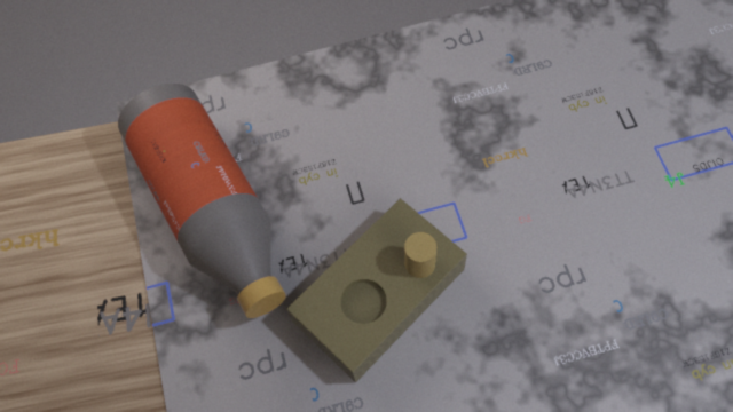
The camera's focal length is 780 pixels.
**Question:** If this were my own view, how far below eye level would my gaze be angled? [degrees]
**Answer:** 65

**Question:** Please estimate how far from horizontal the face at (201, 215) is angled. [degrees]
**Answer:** 16

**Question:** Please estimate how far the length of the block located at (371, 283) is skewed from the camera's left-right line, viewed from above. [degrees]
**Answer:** 46

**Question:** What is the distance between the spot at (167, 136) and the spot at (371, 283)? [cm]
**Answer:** 18

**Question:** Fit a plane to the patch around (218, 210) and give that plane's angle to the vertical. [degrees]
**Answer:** 84

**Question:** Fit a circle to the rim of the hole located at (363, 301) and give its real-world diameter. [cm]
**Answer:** 3

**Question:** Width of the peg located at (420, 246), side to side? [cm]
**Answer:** 2

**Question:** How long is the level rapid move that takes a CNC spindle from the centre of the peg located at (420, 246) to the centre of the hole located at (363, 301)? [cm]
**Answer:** 5

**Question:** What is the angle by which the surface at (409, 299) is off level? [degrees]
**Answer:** 0

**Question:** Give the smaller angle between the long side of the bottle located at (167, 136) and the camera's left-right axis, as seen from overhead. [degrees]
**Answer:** 59

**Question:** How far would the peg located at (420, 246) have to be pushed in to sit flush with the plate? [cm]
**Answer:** 3

